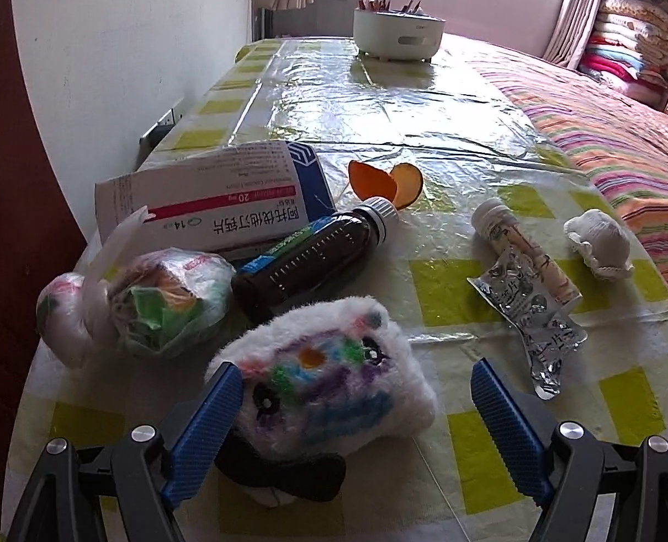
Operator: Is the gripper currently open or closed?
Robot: Open
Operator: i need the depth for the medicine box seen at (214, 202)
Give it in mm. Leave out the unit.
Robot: 197
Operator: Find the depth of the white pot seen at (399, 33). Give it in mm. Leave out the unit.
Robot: 608
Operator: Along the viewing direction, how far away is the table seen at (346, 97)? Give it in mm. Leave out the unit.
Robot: 463
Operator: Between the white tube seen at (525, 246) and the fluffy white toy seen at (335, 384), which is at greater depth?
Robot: white tube
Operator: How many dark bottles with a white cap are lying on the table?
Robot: There is one dark bottle with a white cap on the table.
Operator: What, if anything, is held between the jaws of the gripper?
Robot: Nothing is held
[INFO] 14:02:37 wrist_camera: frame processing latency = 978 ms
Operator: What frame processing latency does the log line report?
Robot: 978 ms
